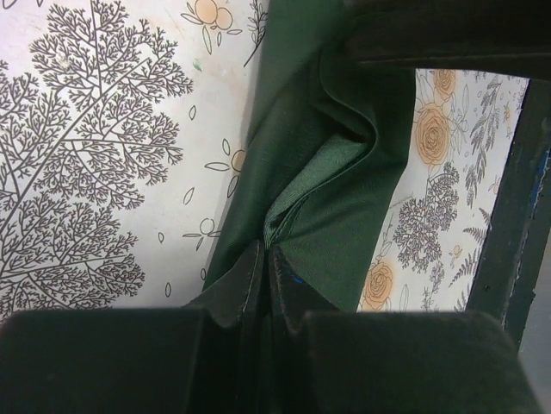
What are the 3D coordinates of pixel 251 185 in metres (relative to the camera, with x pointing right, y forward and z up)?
(-0.007, 0.141, 0.010)

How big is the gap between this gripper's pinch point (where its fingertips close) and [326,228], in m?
0.035

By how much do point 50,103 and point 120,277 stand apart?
63mm

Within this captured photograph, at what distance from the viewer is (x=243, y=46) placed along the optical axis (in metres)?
0.142

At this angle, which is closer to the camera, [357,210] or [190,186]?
[190,186]

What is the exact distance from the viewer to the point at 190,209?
0.446 feet

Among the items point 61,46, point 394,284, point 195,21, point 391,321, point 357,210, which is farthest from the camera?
point 394,284

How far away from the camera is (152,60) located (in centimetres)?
12.3

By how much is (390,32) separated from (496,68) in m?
0.036

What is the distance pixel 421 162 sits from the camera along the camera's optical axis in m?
0.219

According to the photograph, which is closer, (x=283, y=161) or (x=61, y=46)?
(x=61, y=46)

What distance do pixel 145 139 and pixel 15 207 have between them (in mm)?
47

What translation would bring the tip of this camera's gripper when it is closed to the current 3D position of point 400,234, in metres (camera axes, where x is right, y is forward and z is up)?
(0.085, 0.063, 0.003)

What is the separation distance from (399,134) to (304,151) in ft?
0.215

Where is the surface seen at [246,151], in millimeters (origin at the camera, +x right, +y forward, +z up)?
(-10, 148, 26)

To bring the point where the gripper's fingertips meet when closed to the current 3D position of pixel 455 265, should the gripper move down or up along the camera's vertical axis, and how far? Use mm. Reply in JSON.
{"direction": "down", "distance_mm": 24}

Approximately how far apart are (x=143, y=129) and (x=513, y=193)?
12.57 inches

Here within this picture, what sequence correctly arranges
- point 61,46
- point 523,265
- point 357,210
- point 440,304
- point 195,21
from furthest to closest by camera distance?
point 523,265
point 440,304
point 357,210
point 195,21
point 61,46

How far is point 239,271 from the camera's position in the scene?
0.349ft

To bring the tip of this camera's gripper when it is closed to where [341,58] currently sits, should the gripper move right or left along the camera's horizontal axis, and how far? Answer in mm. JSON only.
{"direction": "right", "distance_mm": 34}

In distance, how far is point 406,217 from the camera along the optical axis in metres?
0.215

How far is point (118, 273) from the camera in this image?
0.123 meters

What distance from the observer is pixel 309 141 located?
154 mm

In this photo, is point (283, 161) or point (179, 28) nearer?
point (179, 28)

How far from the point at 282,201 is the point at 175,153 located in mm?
49

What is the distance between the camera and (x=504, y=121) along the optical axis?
0.278m

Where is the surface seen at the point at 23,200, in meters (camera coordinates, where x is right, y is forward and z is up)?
(-0.077, 0.106, 0.003)
